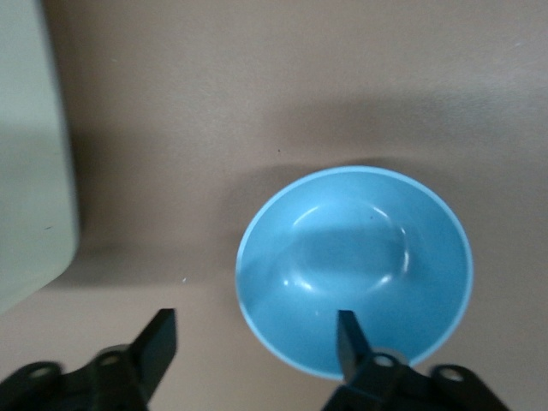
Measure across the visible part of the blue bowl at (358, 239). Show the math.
True span ≈ 13.1 cm
Opposite edges: (238, 292), (470, 247)
Span in pixels = √((470 - 238)² + (292 - 247)²) = 236 px
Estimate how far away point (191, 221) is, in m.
0.23
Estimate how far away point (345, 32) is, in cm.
19.8
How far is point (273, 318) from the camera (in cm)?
20.3
